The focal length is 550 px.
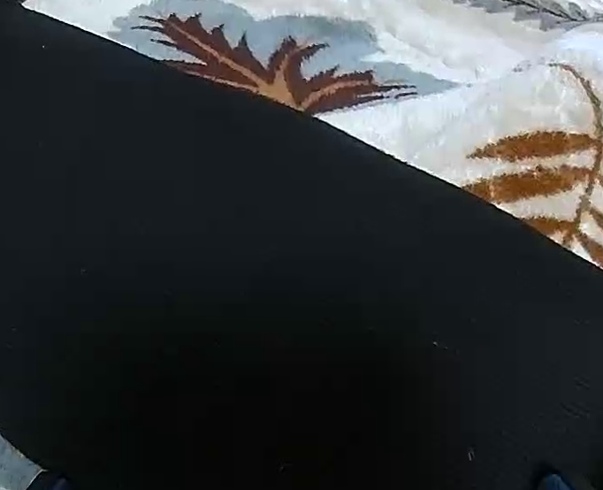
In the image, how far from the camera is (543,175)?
0.536 ft

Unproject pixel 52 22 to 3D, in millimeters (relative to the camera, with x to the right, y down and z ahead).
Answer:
(-99, -92, 190)

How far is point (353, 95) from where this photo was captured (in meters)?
0.20

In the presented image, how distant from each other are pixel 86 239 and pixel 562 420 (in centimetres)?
12.4

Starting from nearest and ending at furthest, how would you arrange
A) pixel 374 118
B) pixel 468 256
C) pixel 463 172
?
pixel 468 256
pixel 463 172
pixel 374 118

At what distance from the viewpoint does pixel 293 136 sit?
156mm

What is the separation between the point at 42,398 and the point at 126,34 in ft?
0.55

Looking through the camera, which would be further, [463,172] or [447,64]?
[447,64]

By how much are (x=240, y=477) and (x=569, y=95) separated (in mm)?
165

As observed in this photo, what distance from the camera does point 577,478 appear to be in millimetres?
92

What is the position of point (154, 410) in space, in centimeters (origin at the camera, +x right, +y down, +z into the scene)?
(-3.2, 3.5, 11.1)

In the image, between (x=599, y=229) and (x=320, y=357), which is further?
(x=599, y=229)

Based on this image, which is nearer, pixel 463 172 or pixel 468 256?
pixel 468 256

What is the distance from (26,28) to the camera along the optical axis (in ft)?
0.61

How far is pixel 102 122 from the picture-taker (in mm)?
156

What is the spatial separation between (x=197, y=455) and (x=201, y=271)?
0.144 feet

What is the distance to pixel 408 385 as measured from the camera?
11.4 centimetres

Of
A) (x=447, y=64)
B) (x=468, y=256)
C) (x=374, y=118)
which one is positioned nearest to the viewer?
(x=468, y=256)

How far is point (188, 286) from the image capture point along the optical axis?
127mm

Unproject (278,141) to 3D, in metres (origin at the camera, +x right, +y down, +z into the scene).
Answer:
(-0.006, -0.030, 0.155)

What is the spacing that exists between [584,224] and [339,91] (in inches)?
4.04

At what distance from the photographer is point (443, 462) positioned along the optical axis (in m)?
0.10
